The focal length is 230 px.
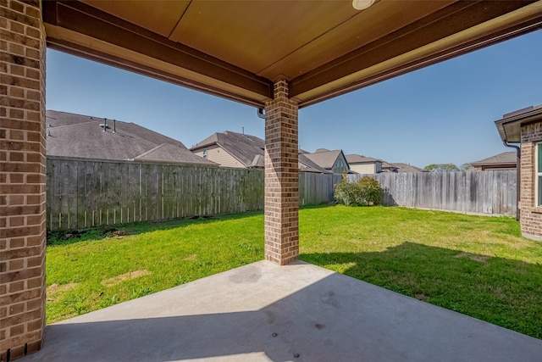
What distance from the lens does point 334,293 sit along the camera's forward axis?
2.59 m

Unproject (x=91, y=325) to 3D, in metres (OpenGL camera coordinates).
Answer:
(-1.54, -1.25, -2.01)

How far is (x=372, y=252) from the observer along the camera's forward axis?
4.22 metres

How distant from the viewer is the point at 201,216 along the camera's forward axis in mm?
7629

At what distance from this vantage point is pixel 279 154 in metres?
3.37

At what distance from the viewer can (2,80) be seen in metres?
1.52

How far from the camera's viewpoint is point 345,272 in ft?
10.7

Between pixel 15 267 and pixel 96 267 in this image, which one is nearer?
pixel 15 267

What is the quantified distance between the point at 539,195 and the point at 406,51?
18.0 ft

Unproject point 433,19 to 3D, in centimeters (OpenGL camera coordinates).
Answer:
(140, 140, -201)

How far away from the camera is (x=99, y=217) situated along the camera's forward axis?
19.2ft

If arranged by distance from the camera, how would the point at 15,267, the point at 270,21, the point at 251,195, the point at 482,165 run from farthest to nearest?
the point at 482,165
the point at 251,195
the point at 270,21
the point at 15,267

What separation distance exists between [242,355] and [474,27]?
10.1ft

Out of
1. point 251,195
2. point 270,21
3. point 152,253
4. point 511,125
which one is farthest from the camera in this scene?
point 251,195

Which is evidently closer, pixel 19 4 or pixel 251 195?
pixel 19 4

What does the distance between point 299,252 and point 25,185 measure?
345 cm

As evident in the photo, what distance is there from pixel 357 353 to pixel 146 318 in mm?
1816

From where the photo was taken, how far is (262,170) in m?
9.54

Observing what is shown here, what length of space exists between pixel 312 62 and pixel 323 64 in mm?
150

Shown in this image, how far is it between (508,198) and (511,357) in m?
9.43

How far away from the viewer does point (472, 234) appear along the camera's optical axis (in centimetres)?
555

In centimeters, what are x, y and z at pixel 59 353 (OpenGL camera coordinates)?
(-152, -123, -167)
